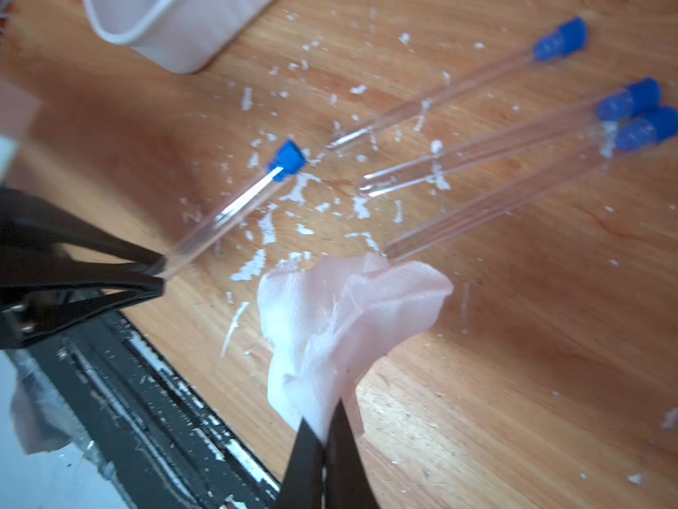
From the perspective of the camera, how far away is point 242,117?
24.9cm

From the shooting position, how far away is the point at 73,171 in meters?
0.323

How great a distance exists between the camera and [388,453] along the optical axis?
0.636 ft

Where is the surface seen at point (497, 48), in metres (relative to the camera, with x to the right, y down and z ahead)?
(0.103, -0.124, 0.187)

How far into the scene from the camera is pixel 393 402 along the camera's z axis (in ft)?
0.639

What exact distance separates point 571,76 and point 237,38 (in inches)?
10.30

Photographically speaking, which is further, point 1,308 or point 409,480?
point 409,480

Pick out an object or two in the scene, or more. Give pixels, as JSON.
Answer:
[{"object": "held tube", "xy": [231, 211]}, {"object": "crumpled white tissue", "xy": [341, 317]}]

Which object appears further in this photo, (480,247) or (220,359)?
(220,359)

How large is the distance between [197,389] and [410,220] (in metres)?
0.222

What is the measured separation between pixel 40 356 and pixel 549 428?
0.491 m

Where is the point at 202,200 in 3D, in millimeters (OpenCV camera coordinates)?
(-127, -47, 258)

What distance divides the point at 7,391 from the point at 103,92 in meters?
0.359

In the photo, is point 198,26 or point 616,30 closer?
point 616,30

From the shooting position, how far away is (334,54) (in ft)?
0.734

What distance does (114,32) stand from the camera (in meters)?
0.226

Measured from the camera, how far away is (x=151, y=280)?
0.179m

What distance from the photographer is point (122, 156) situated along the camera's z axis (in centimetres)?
29.7
